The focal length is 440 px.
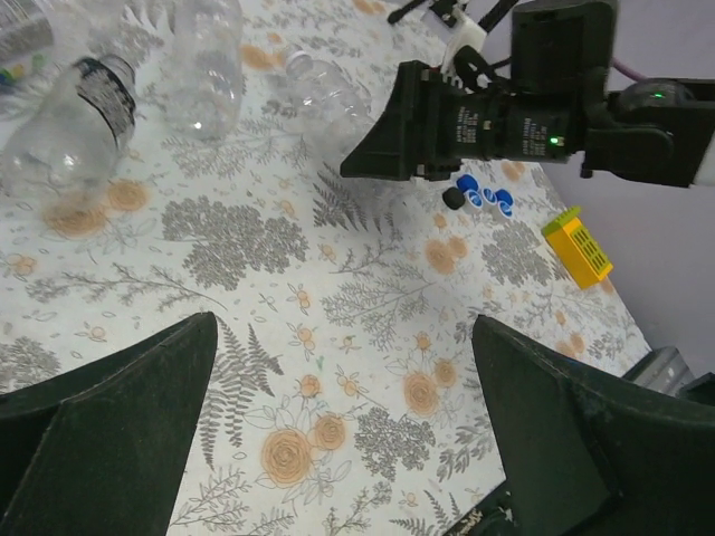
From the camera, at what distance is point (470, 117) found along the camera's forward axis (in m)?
0.370

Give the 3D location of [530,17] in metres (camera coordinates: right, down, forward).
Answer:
(0.127, -0.178, 0.303)

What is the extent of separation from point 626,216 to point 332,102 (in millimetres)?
535

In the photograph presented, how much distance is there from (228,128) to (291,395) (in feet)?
0.832

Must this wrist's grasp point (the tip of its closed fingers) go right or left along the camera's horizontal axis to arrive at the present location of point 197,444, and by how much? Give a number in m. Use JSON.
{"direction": "left", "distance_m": 0.102}

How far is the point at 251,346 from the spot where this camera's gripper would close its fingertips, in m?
0.216

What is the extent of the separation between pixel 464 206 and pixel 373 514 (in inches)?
15.59

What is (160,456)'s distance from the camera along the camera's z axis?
0.355 ft

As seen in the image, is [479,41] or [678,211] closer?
[479,41]

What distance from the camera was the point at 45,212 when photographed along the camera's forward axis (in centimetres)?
31.0

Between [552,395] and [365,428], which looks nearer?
[552,395]

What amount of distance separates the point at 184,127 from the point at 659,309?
765 millimetres

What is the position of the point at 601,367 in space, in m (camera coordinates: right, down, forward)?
(0.346, 0.131, 0.594)

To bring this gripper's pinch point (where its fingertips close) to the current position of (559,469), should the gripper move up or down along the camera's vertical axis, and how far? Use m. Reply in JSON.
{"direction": "down", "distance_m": 0.022}

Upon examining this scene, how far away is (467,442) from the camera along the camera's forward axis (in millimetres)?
418

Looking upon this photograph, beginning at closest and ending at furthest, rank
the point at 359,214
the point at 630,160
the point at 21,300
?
the point at 21,300
the point at 630,160
the point at 359,214

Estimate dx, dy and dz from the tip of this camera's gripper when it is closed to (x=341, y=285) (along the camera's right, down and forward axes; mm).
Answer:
(-6, -5, 273)

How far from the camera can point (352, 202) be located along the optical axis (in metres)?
0.480

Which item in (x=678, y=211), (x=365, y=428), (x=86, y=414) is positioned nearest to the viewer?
(x=86, y=414)

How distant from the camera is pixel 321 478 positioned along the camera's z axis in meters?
0.331

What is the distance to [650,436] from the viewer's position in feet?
0.201

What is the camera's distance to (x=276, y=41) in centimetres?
53.7

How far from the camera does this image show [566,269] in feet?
2.166

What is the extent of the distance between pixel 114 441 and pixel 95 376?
14mm

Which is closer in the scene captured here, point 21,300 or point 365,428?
point 21,300

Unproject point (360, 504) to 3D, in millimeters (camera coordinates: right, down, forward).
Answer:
(9, 180, 337)

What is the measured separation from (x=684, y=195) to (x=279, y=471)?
715 millimetres
